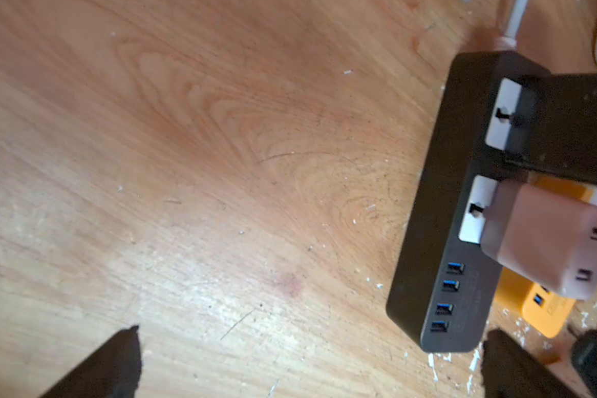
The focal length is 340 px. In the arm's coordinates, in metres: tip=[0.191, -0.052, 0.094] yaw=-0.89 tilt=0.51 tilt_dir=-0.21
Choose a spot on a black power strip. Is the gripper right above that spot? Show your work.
Black power strip: pixel (432, 237)
Going straight down, the gripper lands at: (240, 234)
Gap right in the image ≈ 0.103 m
Gap up in the image ≈ -0.010 m
Image right, in the arm's axes = (cos(yaw), sin(yaw)) = (cos(-0.89), sin(-0.89)) = (0.629, -0.777)
Image up, in the arm's axes = (-sin(yaw), cos(yaw)) = (0.777, 0.629)
Move = gap right · image right + gap up · image up = 0.103 · (0.629, -0.777) + (-0.010) · (0.777, 0.629) = (0.057, -0.086) m
Target = tip + move = (0.191, -0.052) + (0.057, -0.086) = (0.248, -0.138) m
Length of the move = √(0.057² + (-0.086)²) = 0.103 m
Lined up (within 0.02 m)? 0.103 ≥ 0.02, so no
